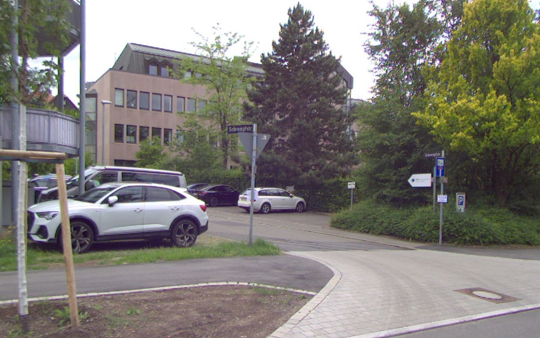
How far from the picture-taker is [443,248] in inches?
558

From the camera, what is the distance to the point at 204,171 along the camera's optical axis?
1514 inches

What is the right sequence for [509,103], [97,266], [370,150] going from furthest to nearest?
[370,150] > [509,103] > [97,266]

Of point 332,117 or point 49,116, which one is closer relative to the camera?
point 49,116

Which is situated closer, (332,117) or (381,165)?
(381,165)

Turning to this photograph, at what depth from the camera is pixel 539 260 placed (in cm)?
1189

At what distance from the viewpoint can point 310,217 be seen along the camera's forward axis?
893 inches

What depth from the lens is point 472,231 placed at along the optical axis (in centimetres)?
1567

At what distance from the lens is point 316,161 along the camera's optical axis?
29.3 m

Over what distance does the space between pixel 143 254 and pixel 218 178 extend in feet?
91.6

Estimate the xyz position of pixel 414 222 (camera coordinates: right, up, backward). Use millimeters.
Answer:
(5204, -1865, -16795)

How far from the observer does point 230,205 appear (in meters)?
28.9

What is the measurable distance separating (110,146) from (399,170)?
36.6 m

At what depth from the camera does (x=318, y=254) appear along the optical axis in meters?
10.7

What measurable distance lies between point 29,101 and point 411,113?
1309 cm

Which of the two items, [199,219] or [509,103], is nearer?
[199,219]

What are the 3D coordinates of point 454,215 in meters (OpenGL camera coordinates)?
(6.29, -1.55, -15.96)

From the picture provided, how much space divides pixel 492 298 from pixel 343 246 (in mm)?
6090

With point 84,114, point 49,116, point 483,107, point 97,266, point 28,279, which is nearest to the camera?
point 28,279

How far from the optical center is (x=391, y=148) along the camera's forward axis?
18.1 m

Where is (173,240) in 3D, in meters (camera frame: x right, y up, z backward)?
(-2.34, -1.66, -10.98)

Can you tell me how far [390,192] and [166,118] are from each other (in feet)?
123

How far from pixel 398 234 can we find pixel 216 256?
384 inches
